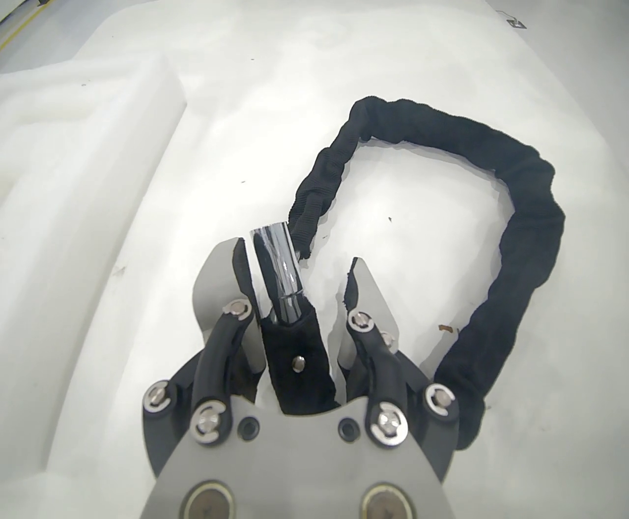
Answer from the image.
<question>How much further away from here is the spot at (388,34) than the spot at (396,280)? No need to be exact. Tell me briefly.</question>
<answer>Around 12 cm, I think.</answer>
<question>I'm checking: the spot at (190,165) further than 47 cm from the camera?</question>
<answer>No</answer>
<question>In three-dimensional space, how far apart are the spot at (144,243) and the spot at (122,187)? No need to be exact. Tell me briefly.</question>
<answer>It comes to 4 cm.</answer>
<question>What's the camera depth reading for the spot at (122,187)? No need to be exact. Tell me briefly.</question>
<answer>The spot at (122,187) sits about 16 cm away.</answer>
<question>Depth to the spot at (480,138), please. No need to be exact. Tell me briefly.</question>
<answer>About 16 cm.</answer>
<question>Along the viewing direction, how far away is the spot at (144,243)? No need to be exact. Tell me briefly.</question>
<answer>It's 16 cm away.</answer>
<question>What is the direct line distance between the spot at (396,280) and the spot at (480,138)? No need to be exact. Tell me briefly.</question>
<answer>Somewhere around 12 cm.</answer>
